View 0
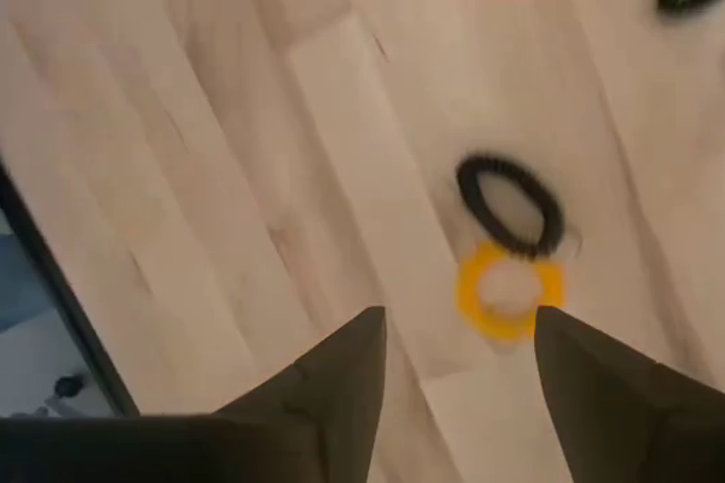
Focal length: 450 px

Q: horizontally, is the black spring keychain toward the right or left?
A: Right
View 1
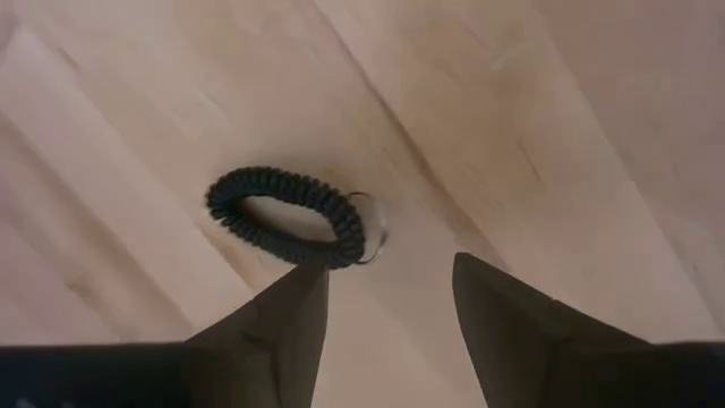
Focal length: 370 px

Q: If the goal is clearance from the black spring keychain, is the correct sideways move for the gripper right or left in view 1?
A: Right
